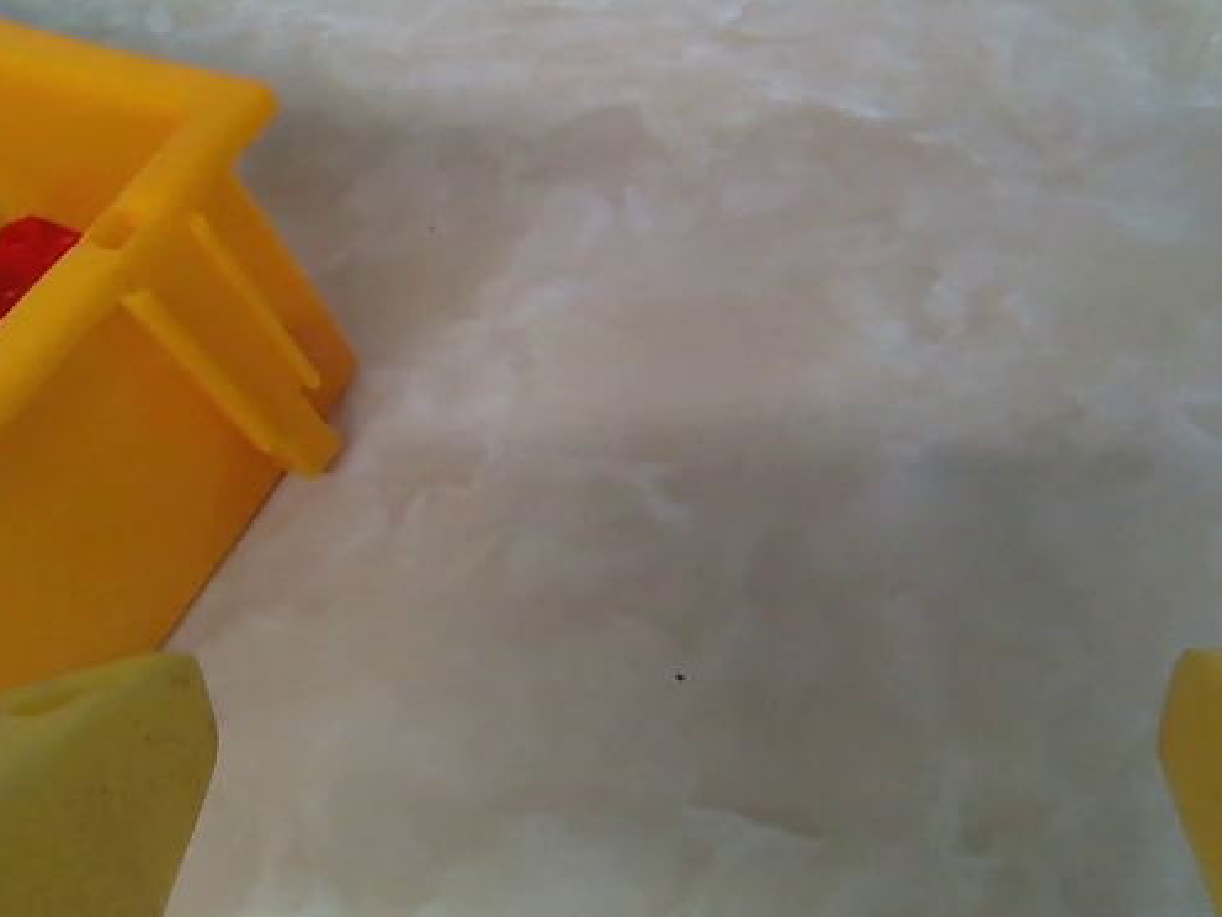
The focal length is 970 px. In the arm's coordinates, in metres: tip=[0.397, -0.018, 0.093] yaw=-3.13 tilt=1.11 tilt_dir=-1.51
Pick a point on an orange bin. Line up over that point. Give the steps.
Orange bin: pixel (94, 459)
Going straight down, the gripper lands at: (740, 853)
Offset right in the picture ≈ -0.096 m
Offset up in the picture ≈ 0.050 m
Picture right, in the arm's axes = (cos(yaw), sin(yaw)) = (cos(-3.13), sin(-3.13)) = (-1.000, -0.012)
Picture up, in the arm's axes = (-sin(yaw), cos(yaw)) = (0.012, -1.000)
Move = offset right * picture right + offset up * picture up = -0.096 * (-1.000, -0.012) + 0.050 * (0.012, -1.000) = (0.097, -0.049) m
Goal = tip + move = (0.397, -0.018) + (0.097, -0.049) = (0.494, -0.067) m
Distance to move = sqrt(0.097^2 + (-0.049)^2) = 0.109 m
Lined up already (within 0.02 m)? 0.109 >= 0.02, so no
